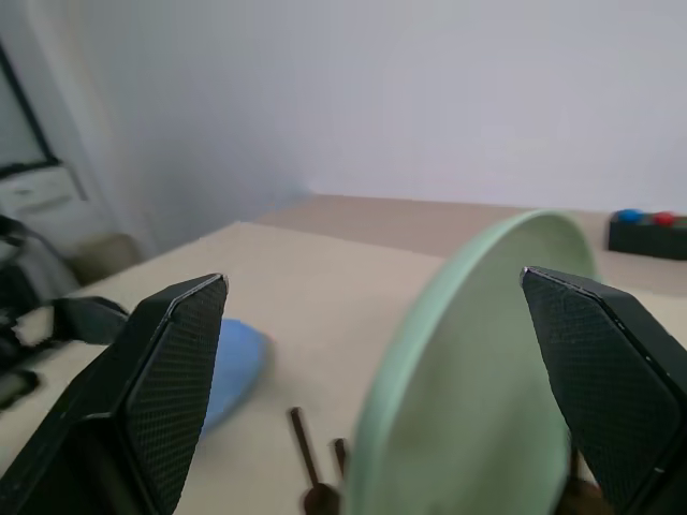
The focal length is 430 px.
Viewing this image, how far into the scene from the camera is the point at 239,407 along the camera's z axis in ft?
1.197

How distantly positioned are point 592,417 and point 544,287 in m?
0.029

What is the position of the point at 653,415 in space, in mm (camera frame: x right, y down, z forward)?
(47, 24, 61)

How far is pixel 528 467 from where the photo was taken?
18.8 cm

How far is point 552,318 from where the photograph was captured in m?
0.089

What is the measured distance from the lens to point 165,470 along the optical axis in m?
0.066

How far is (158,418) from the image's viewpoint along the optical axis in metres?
0.064

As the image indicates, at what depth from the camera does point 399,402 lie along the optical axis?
0.328 ft

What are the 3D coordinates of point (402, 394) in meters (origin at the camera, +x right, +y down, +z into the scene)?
(0.016, 0.033, 0.100)

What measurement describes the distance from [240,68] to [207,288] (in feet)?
3.140

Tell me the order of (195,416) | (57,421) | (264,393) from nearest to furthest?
(57,421), (195,416), (264,393)

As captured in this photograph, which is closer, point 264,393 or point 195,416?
point 195,416

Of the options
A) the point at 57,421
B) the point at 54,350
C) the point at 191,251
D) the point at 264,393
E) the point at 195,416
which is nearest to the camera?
the point at 57,421

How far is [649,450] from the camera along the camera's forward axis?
62 mm

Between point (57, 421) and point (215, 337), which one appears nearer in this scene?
point (57, 421)

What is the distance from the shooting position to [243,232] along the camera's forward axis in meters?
0.832

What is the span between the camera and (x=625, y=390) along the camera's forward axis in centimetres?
6.7

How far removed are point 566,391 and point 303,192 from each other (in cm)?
93.1

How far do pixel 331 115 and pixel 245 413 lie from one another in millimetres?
641

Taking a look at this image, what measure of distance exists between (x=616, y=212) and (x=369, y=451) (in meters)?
0.516

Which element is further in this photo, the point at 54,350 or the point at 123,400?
the point at 54,350

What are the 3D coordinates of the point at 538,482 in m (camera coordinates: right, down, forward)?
(0.094, 0.105, 0.193)

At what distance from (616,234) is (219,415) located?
474 millimetres
